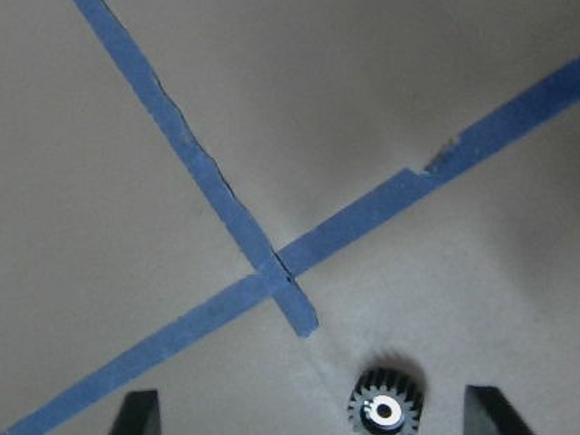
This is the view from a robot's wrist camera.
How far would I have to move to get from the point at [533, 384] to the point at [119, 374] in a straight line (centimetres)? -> roughly 14.0 centimetres
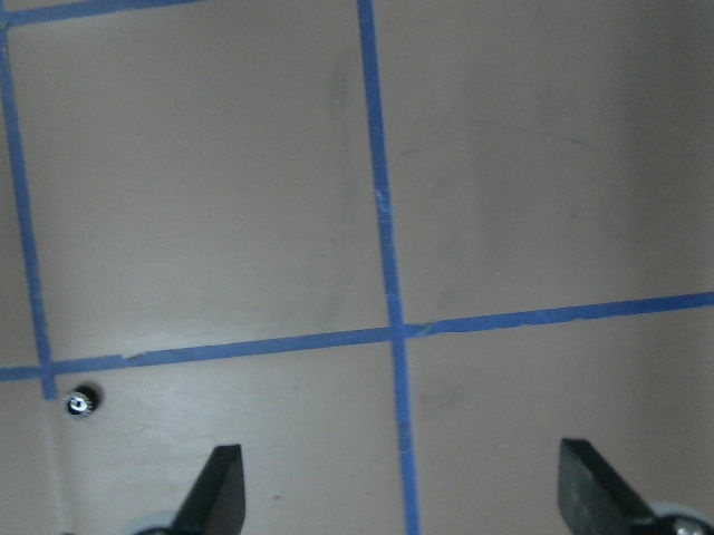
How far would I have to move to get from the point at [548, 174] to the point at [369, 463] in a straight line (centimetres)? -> roughly 23.2 centimetres
